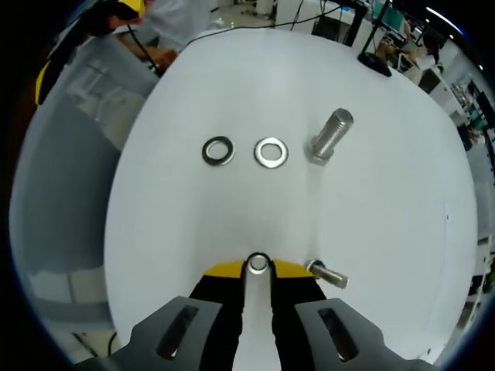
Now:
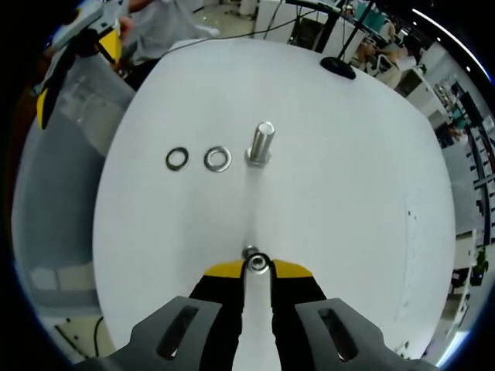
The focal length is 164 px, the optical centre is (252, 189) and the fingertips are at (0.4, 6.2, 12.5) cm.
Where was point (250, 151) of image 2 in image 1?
[315, 144]
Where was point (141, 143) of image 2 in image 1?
[169, 132]
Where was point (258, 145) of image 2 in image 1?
[327, 138]
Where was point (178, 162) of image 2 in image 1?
[218, 155]
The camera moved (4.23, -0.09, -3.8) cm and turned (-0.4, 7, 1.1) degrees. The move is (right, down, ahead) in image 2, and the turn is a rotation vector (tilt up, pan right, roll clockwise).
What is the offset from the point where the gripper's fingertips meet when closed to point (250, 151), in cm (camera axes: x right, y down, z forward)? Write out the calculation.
In image 1: (315, 144)
Lens distortion: too large to triangulate
Depth by eye ≈ 19.7 cm
Right of the camera = (x - centre x) × depth / focal length = (250 - 252) × 19.7 / 164 = -0.2 cm
Down from the camera = (y - centre y) × depth / focal length = (151 - 189) × 19.7 / 164 = -4.6 cm
Offset = (right, down, depth) - fingertips = (-0.2, -4.6, 19.7) - (0.4, 6.2, 12.5) = (-0.6, -10.8, 7.2) cm
Between the fingers? no
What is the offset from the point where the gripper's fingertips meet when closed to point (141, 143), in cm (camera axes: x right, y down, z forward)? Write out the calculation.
In image 1: (169, 132)
Lens distortion: too large to triangulate
Depth by eye ≈ 20.2 cm
Right of the camera ≈ -17.0 cm
Down from the camera ≈ -7.0 cm
Offset = (right, down, depth) - fingertips = (-17.0, -7.0, 20.2) - (0.4, 6.2, 12.5) = (-17.4, -13.2, 7.7) cm
Between the fingers? no
